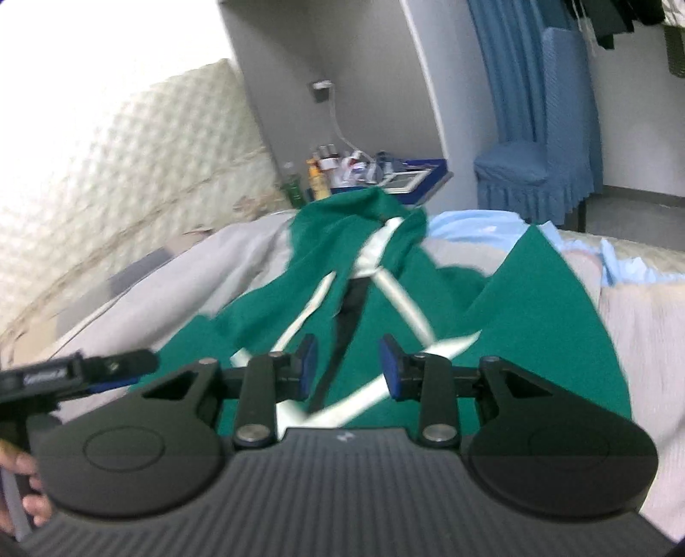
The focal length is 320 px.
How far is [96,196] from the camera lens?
0.606m

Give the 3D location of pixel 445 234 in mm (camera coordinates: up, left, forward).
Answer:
(49, -160, 501)

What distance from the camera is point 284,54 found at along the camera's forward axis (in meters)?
0.971

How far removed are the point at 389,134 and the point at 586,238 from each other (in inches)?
34.83

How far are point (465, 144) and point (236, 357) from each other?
1164 mm

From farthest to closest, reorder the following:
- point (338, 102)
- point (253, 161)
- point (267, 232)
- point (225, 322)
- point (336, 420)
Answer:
point (338, 102) > point (253, 161) > point (267, 232) > point (225, 322) > point (336, 420)

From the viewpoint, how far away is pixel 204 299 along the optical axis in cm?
49.3

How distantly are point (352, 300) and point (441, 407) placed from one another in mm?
330

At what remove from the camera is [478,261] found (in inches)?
15.57

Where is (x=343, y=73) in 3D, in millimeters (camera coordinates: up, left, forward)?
(737, 15, 1065)

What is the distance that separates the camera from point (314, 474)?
0.148 ft

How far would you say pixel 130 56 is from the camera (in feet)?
2.012

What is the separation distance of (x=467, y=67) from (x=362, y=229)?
1.164 metres

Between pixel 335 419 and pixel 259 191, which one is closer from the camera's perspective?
pixel 335 419

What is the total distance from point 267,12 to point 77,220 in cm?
94.6

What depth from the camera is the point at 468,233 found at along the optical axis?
1.585 feet

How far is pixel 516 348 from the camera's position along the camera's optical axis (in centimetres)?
21.1

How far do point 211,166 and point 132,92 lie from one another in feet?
1.130

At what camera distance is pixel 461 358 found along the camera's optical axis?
0.770ft

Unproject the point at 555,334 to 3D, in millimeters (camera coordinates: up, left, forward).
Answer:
(-53, -157, 197)

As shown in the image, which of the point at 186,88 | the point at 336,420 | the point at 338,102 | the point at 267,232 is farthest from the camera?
the point at 338,102

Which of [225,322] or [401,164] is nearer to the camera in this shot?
[225,322]

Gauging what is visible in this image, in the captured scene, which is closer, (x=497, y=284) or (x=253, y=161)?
(x=497, y=284)
